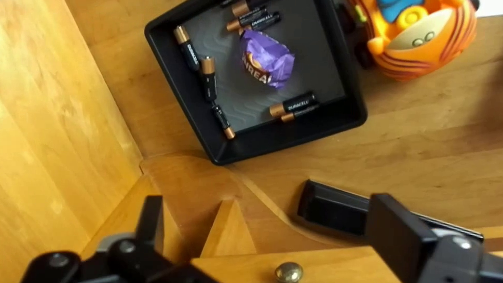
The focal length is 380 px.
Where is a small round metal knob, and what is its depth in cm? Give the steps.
Location: (289, 270)
Endpoints: (276, 269), (300, 278)
Span in the image = sqrt((300 - 276)**2 + (278 - 269)**2) = 26 px
Real span ~ 1.9 cm
Distance = focal length * real span / span in the image = 380 * 1.9 / 26 = 27.8 cm
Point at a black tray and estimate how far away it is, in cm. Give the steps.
Location: (340, 116)
Endpoints: (173, 90), (342, 34)
Span in the image = sqrt((342 - 173)**2 + (90 - 34)**2) = 178 px
Real span ~ 16.9 cm
Distance = focal length * real span / span in the image = 380 * 16.9 / 178 = 36.1 cm
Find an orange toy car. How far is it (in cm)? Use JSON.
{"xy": [416, 12], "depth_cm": 30.0}
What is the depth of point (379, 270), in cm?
27.7
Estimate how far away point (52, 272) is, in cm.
10.0
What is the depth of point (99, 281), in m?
0.11
